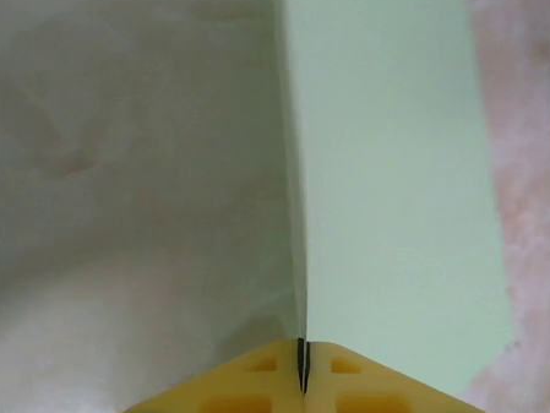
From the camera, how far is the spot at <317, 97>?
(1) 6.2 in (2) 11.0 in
1
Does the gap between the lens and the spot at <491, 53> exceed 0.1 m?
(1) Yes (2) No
1
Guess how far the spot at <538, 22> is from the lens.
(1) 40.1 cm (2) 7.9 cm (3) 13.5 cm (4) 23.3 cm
4
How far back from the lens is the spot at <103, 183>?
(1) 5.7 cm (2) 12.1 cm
2
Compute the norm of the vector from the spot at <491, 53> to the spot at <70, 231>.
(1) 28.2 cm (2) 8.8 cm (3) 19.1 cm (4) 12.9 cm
3
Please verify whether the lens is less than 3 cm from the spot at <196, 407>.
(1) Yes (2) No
2
